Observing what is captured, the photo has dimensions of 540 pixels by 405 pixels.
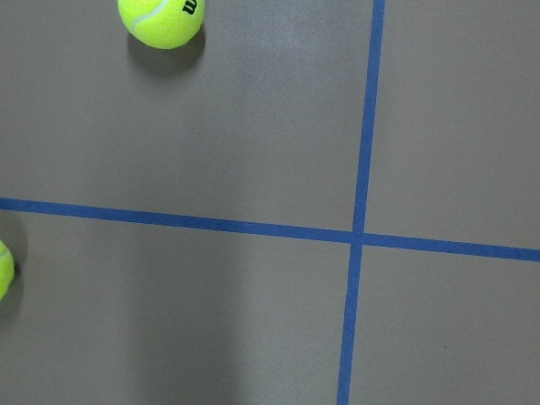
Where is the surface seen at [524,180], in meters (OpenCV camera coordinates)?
(0.219, -0.019, 0.366)

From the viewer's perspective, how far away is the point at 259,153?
363mm

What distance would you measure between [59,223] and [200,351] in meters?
0.164

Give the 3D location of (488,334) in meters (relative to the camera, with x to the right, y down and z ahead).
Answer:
(0.186, 0.113, 0.363)

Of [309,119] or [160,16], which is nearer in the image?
[160,16]

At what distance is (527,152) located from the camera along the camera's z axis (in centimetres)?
36.6

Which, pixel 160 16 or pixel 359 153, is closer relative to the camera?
pixel 160 16

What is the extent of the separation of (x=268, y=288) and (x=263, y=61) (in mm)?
197

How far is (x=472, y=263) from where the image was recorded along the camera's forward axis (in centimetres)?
36.4

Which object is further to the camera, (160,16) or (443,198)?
(443,198)

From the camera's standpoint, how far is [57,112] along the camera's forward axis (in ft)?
1.184

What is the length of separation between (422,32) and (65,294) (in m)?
0.384

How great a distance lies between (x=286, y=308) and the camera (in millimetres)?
362

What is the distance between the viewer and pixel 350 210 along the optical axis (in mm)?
364

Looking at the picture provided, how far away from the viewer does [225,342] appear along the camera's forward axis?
1.182 feet

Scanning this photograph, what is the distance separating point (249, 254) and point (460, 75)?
0.240m

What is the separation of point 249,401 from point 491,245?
0.810ft

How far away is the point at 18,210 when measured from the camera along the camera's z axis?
0.359 m

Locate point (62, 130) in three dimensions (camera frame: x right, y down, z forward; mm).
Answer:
(-180, -63, 361)

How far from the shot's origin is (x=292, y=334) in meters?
0.361

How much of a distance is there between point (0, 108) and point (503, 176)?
440mm
